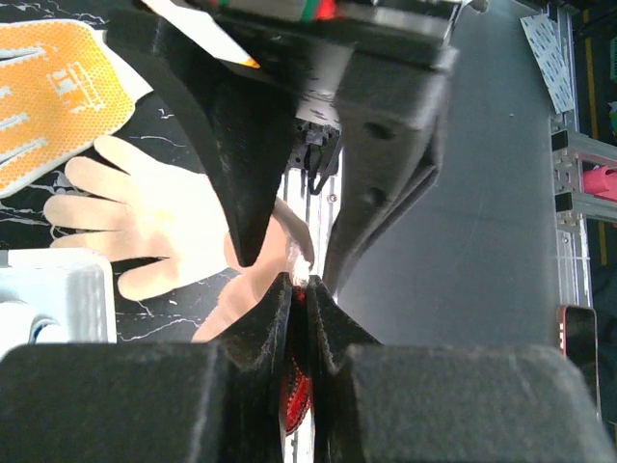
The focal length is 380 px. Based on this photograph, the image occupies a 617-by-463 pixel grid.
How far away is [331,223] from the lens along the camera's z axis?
46.3 centimetres

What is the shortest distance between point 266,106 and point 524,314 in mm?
585

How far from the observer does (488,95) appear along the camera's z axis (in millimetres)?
608

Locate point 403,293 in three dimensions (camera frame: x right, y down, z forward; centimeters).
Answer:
(13.3, 7.6, 49.1)

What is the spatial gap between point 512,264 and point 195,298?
1.570 feet

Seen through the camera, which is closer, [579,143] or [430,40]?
[430,40]

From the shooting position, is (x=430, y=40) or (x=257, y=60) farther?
(x=257, y=60)

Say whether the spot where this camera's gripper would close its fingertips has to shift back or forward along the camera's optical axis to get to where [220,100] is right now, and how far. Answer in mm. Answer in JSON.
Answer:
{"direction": "back", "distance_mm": 23}

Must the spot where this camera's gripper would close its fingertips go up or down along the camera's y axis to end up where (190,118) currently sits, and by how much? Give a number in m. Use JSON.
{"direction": "up", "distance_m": 0.058}

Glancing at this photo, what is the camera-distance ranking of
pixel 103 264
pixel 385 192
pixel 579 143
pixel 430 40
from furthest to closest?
pixel 579 143 → pixel 103 264 → pixel 385 192 → pixel 430 40

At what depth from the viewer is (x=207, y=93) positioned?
0.119m

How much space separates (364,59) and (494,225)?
0.573 m

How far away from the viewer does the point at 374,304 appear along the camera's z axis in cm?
47.1

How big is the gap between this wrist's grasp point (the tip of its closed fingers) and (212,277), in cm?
26.6

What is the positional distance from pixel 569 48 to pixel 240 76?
33.64 inches

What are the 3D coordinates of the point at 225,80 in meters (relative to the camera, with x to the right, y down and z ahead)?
(-0.025, -0.051, 0.126)

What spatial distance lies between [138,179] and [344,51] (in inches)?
13.22

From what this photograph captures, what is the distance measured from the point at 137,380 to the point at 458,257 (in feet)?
1.839

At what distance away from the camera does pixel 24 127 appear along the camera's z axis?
342mm

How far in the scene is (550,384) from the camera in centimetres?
3.2

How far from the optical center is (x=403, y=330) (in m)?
0.483

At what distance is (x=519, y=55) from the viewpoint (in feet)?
2.148

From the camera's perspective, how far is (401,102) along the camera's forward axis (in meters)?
0.078

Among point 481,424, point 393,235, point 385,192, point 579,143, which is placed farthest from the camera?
point 579,143

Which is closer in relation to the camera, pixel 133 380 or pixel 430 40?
pixel 133 380

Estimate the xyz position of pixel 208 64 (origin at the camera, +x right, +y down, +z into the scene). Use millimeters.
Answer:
(-29, -53, 116)

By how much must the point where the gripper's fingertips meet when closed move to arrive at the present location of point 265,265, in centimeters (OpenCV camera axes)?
(-1.6, -0.4, 3.4)
